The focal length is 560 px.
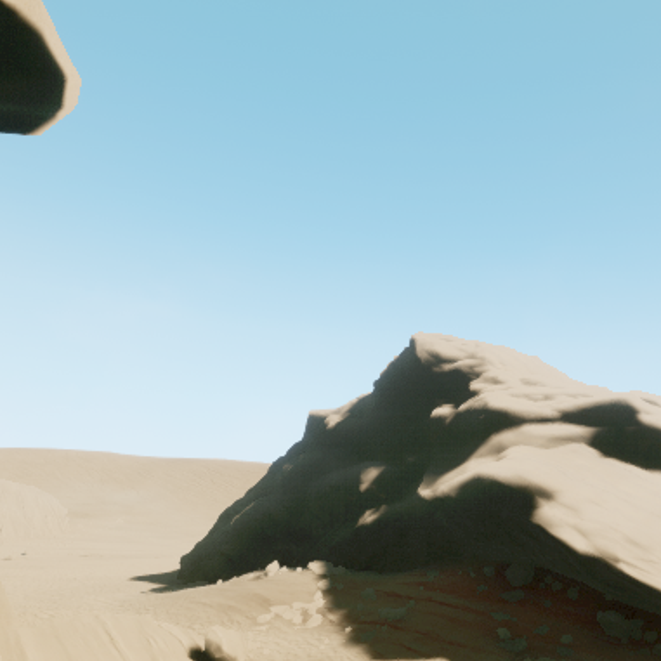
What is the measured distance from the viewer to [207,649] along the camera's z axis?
67.5 feet

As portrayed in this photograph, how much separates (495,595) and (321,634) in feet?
25.1

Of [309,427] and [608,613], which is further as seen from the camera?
[309,427]

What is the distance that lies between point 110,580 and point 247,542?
1147cm

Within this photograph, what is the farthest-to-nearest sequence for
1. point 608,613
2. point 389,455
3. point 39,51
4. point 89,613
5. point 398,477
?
point 389,455
point 398,477
point 89,613
point 608,613
point 39,51

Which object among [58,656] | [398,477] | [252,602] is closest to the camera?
[58,656]

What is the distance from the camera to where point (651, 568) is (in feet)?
59.9

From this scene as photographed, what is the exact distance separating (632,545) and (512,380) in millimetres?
20336

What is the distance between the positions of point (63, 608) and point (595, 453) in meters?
29.9

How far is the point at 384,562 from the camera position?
31521 mm

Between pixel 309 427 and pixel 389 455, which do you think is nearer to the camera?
pixel 389 455

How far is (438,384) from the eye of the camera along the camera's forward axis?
43.1 meters

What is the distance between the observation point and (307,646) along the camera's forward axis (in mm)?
21683

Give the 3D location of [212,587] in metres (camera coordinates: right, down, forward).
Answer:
(-6.47, 14.59, 31.01)

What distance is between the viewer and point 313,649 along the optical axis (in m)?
21.2

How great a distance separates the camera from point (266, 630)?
24.1 m

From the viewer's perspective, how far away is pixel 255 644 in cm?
2189

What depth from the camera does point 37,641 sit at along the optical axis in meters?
16.8

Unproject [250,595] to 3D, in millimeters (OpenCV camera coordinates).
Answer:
(-3932, 13635, 27774)

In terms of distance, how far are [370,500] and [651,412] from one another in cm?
1765

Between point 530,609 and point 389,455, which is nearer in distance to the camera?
point 530,609

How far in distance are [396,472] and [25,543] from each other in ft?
179

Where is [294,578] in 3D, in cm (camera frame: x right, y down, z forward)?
(-184, 1350, 2922)
